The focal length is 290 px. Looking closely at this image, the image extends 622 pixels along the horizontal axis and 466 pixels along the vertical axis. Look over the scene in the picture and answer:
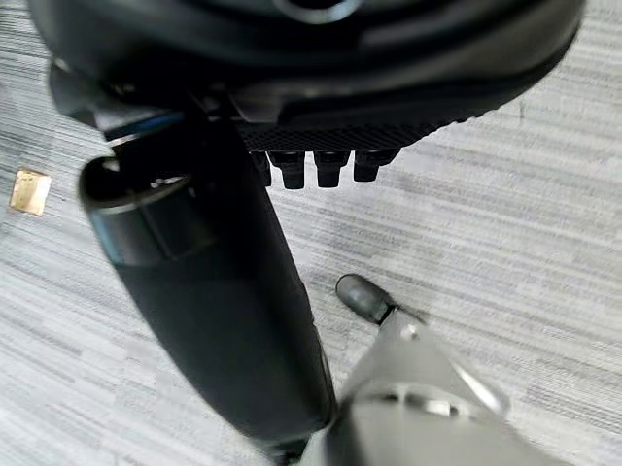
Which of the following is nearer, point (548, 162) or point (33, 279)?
point (548, 162)

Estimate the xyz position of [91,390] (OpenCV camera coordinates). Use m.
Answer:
(-0.538, 0.366, 0.725)

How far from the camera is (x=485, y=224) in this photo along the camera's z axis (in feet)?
1.79

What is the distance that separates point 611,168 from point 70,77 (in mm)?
738

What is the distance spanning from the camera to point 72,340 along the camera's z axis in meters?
0.75

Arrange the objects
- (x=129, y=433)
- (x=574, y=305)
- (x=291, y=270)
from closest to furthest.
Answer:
(x=291, y=270), (x=574, y=305), (x=129, y=433)

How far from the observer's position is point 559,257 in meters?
0.52

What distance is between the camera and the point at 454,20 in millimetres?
43

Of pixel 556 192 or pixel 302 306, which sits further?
pixel 556 192

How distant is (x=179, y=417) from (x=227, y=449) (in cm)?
13.3

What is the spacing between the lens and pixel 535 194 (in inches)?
20.88

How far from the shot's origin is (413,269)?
1.860ft

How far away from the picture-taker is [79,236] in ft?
2.51

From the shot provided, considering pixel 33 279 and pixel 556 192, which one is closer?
pixel 556 192

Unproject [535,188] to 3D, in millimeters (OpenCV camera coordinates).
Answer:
(409, -98, 530)

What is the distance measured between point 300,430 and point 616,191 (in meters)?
0.70

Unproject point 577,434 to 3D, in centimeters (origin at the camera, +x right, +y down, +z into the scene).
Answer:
(48.2, 34.5, 51.7)

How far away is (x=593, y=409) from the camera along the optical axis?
51.3cm

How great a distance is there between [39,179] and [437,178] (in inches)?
40.63

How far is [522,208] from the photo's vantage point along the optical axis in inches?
21.01

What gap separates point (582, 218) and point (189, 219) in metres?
0.69

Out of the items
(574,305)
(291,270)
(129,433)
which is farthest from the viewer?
(129,433)

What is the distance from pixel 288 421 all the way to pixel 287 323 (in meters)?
0.04
